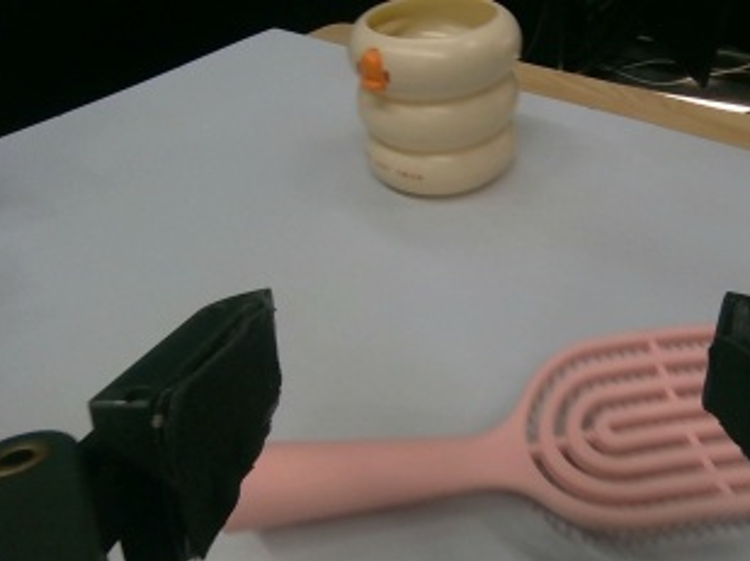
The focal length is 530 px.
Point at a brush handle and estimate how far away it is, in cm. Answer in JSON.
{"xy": [311, 479], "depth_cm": 18.0}
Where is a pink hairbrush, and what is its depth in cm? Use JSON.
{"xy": [608, 445], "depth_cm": 18.1}
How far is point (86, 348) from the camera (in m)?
0.270
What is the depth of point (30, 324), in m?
0.285
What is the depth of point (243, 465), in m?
0.078
